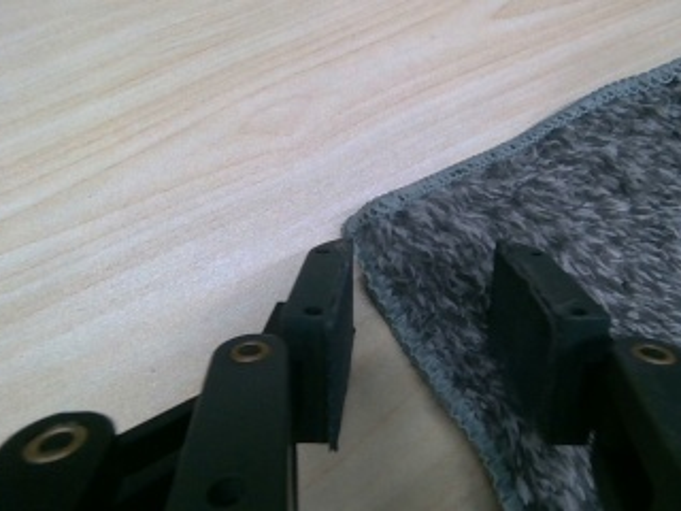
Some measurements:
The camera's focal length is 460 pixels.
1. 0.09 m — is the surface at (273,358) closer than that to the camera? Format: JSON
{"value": true}
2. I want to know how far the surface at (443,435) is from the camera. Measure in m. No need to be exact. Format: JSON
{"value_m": 0.10}
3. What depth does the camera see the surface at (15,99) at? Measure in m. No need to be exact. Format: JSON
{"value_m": 0.13}
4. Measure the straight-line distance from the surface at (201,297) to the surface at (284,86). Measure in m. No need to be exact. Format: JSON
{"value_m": 0.06}
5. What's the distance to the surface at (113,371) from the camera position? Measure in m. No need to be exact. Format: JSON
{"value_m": 0.11}
